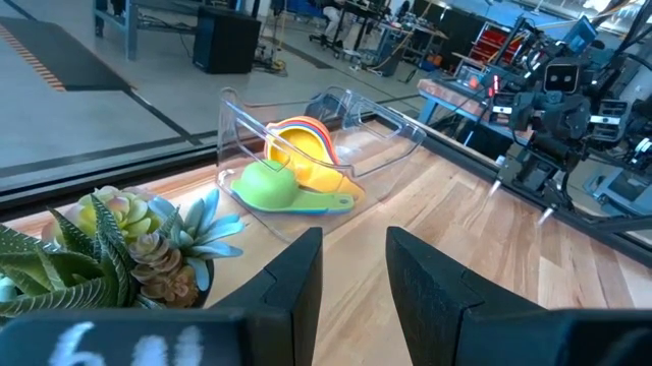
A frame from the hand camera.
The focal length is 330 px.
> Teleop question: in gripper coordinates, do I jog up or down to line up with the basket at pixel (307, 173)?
down
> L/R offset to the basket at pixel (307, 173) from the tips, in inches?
left: 1.4 in
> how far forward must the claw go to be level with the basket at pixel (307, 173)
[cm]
25.8 cm
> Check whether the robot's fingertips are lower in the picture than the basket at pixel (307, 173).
yes
